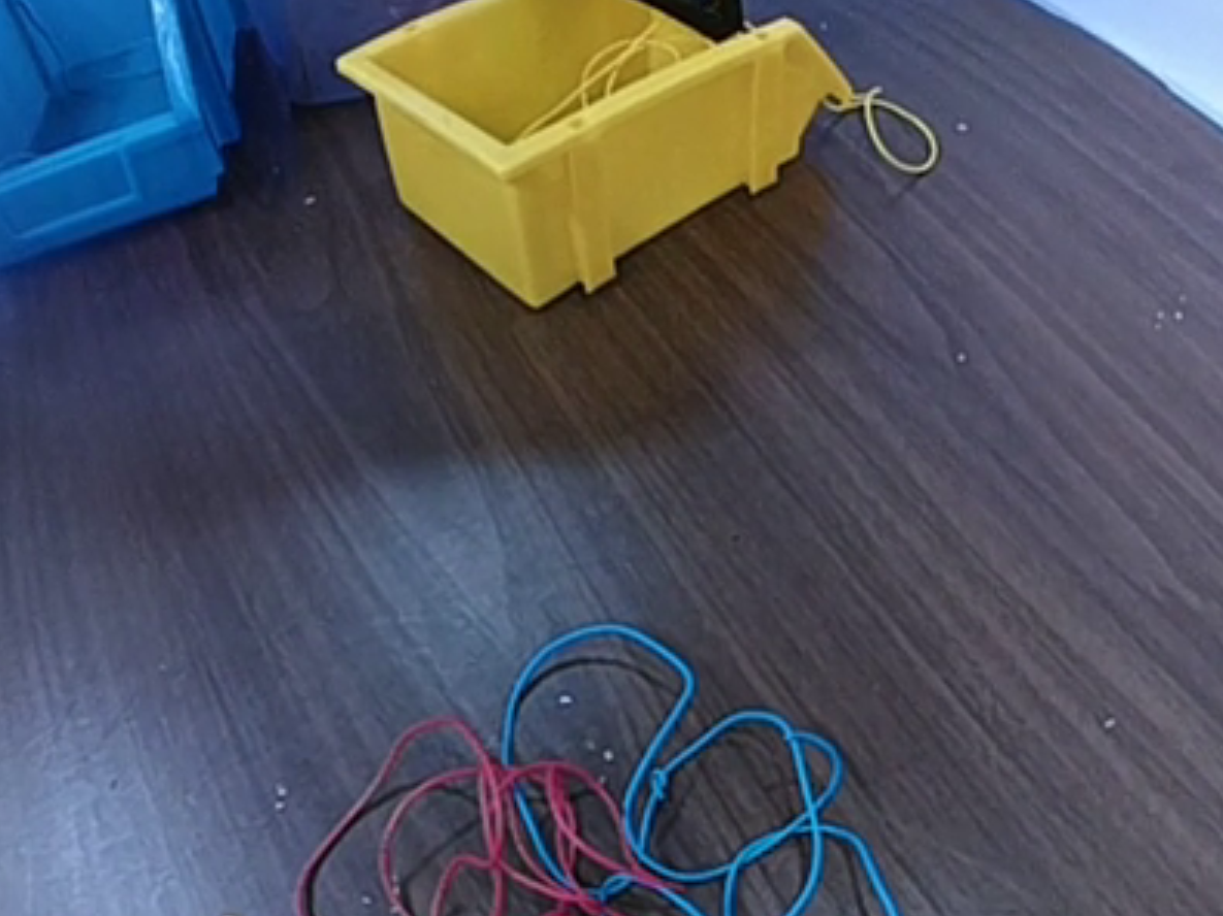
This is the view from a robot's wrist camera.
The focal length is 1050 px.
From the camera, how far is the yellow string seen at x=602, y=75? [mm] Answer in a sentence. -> The yellow string seen at x=602, y=75 has a depth from the camera of 440mm.
